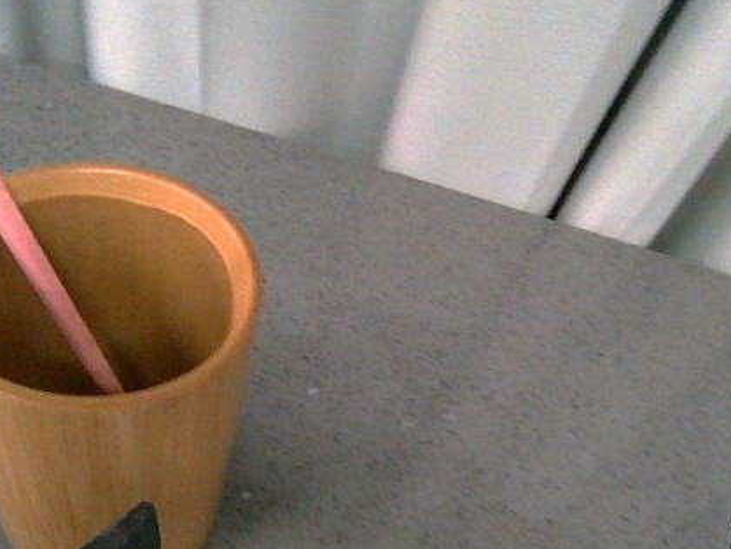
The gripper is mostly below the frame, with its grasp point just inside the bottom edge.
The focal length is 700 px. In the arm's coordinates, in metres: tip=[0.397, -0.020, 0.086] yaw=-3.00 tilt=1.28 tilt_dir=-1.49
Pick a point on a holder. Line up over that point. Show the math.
Holder: at (105, 464)
Spot straight below the gripper: below the image
Gap right in the image: about -0.062 m
Gap up in the image: about 0.046 m
Image right, in the arm's axes = (cos(yaw), sin(yaw)) = (cos(-3.00), sin(-3.00)) = (-0.990, -0.141)
Image up, in the arm's axes = (-sin(yaw), cos(yaw)) = (0.141, -0.990)
Move = gap right * image right + gap up * image up = -0.062 * (-0.990, -0.141) + 0.046 * (0.141, -0.990) = (0.068, -0.037) m
New position = tip + move = (0.397, -0.020) + (0.068, -0.037) = (0.465, -0.057) m
Distance to move = sqrt(0.068^2 + (-0.037)^2) = 0.077 m
Lined up to begin with (within 0.02 m)? 0.077 >= 0.02, so no
